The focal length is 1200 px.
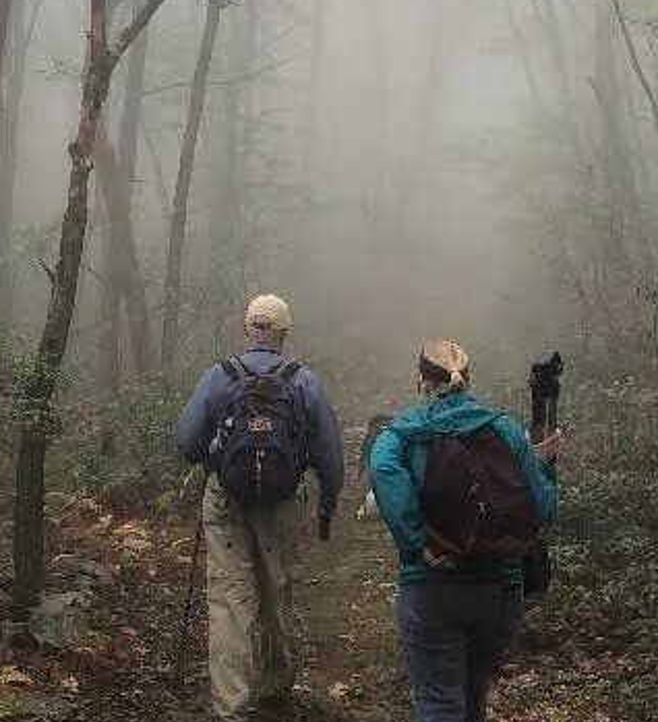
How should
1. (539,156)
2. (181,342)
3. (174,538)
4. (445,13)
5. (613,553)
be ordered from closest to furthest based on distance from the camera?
(613,553)
(174,538)
(181,342)
(539,156)
(445,13)

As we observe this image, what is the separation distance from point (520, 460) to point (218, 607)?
6.98ft

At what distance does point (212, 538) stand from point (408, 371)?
1672 centimetres

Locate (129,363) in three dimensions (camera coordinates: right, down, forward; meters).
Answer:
(-3.69, 0.01, 22.36)

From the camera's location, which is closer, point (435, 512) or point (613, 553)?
point (435, 512)

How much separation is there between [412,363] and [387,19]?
23.5 m

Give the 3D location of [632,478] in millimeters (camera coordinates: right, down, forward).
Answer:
(2200, 830, 8980)

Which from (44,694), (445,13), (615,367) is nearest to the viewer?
(44,694)

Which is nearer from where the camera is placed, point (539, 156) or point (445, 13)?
point (539, 156)

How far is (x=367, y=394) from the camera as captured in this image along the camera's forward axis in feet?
65.5

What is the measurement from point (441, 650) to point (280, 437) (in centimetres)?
157

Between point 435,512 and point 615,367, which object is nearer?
point 435,512

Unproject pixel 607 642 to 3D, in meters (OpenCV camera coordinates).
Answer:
(1.59, 1.58, 7.21)

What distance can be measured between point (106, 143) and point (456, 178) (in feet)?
94.1

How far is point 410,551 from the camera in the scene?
194 inches

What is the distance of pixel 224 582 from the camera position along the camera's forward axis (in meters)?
6.39

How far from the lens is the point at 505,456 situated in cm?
488

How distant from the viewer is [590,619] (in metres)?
7.55

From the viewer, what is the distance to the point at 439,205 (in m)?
41.9

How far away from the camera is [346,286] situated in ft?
111

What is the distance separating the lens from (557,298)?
23.8 m

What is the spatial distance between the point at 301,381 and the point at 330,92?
41568 mm

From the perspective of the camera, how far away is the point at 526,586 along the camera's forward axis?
5178mm
